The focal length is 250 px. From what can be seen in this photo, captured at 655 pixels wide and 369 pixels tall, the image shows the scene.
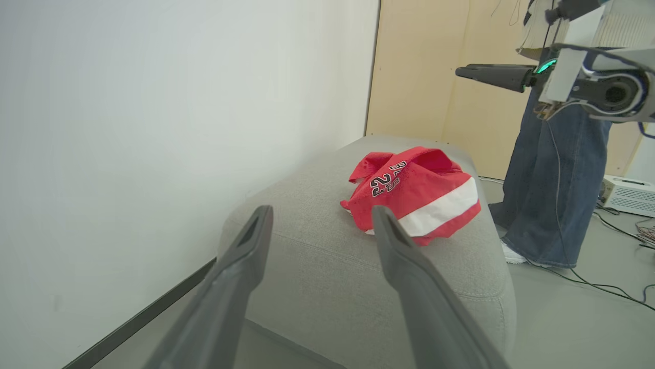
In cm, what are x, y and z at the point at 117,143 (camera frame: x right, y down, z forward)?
(-41.2, -6.9, 48.1)

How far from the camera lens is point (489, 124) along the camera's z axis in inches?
57.82

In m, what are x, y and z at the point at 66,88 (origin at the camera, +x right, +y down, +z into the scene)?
(-0.430, -0.149, 0.391)

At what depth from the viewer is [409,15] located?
56.99 inches

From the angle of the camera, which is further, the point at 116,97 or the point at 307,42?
the point at 307,42

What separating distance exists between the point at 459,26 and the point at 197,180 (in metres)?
1.55

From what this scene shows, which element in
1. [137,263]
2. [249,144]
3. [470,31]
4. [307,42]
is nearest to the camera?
[137,263]

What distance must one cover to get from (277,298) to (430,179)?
318mm

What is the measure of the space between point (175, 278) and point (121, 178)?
328 mm

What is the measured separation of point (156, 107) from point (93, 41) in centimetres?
15.5

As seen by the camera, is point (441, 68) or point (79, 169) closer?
point (79, 169)

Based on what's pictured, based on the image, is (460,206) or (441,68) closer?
(460,206)

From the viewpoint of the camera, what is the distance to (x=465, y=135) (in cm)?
153.0

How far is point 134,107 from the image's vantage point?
0.49 meters

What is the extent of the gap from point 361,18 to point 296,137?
2.920 ft

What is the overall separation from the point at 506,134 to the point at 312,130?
115.2 centimetres

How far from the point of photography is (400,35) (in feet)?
4.92

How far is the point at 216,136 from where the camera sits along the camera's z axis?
700 mm

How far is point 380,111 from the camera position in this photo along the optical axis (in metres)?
1.67

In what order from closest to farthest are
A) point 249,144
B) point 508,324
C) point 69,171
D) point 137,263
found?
point 508,324, point 69,171, point 137,263, point 249,144

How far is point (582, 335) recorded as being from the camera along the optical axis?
0.61m

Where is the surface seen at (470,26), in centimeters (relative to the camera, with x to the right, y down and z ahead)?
(79.6, -84.1, 135.4)

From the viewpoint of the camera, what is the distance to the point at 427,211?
31.4cm
